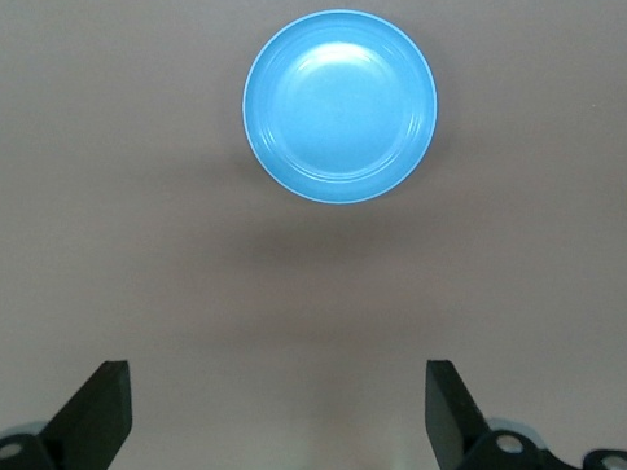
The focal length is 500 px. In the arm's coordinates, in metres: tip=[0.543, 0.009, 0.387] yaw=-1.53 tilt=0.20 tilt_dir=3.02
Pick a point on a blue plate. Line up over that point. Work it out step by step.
Blue plate: pixel (341, 108)
Spot straight below the gripper: (312, 137)
Error right in the picture ≈ 0.030 m
Error up in the picture ≈ 0.031 m
Picture right, in the arm's axes = (cos(yaw), sin(yaw)) = (cos(-1.53), sin(-1.53)) = (0.041, -0.999)
Picture up, in the arm's axes = (-sin(yaw), cos(yaw)) = (0.999, 0.041)
Move = error right × picture right + error up × picture up = 0.030 × (0.041, -0.999) + 0.031 × (0.999, 0.041) = (0.032, -0.029) m
Goal = tip + move = (0.543, 0.009) + (0.032, -0.029) = (0.575, -0.020) m
Distance to move = √(0.032² + (-0.029)²) = 0.043 m
Lined up before moving (within 0.02 m)? 0.043 ≥ 0.02, so no
